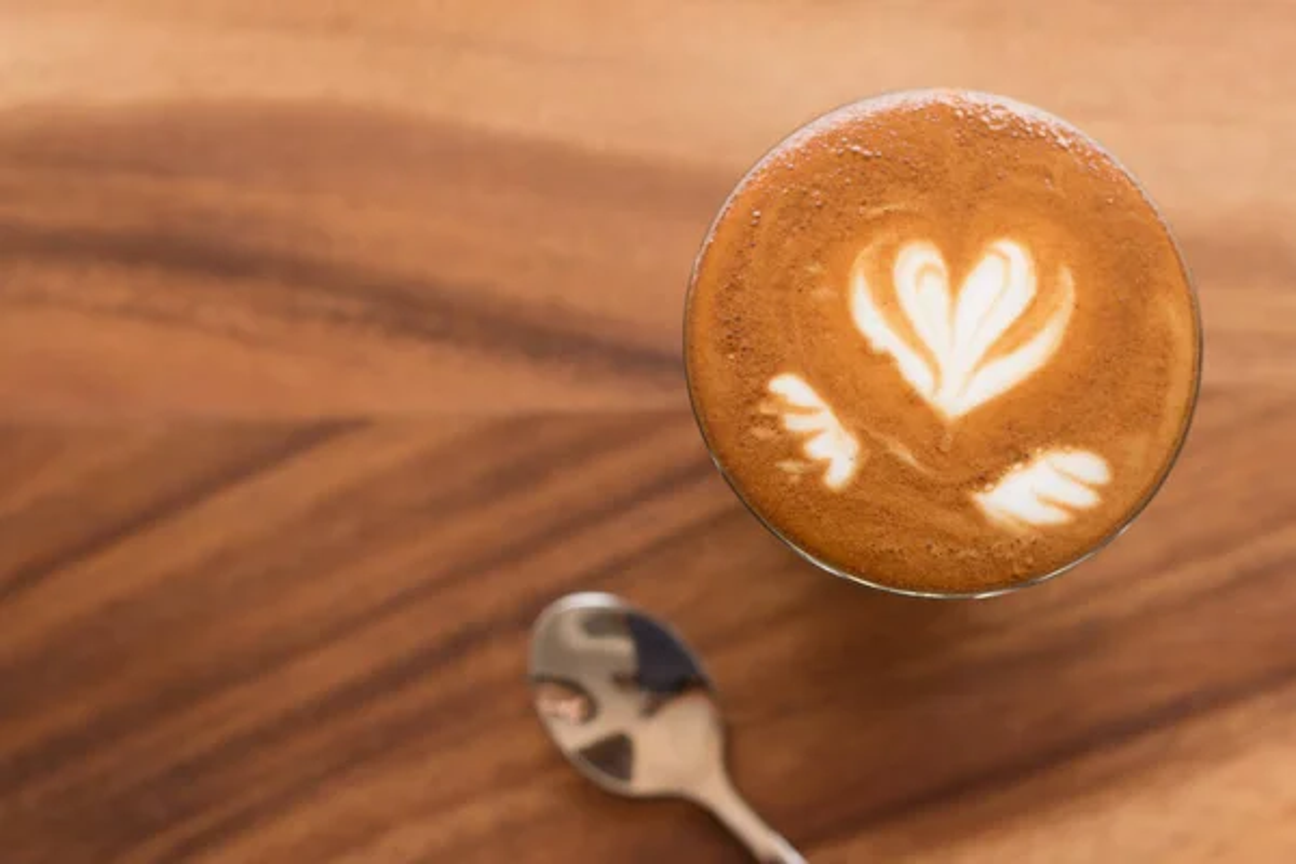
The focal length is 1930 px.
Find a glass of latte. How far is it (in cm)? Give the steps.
Position in the image: (940, 342)
Opposite edges: (707, 238), (1178, 450)
Span in the image = √((1178 - 707)² + (450 - 238)²) = 517 px
Real span ≈ 8.2 cm
Depth = focal length · real span / span in the image = 1930 · 8.2 / 517 = 30.6 cm
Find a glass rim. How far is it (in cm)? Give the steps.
Position in the image: (1007, 586)
Opposite edges: (748, 167), (1132, 521)
Span in the image = √((1132 - 748)² + (521 - 167)²) = 522 px
Real span ≈ 8.4 cm
Depth = focal length · real span / span in the image = 1930 · 8.4 / 522 = 31.1 cm
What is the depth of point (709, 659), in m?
0.350
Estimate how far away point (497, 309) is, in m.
0.357
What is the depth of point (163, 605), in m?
0.357
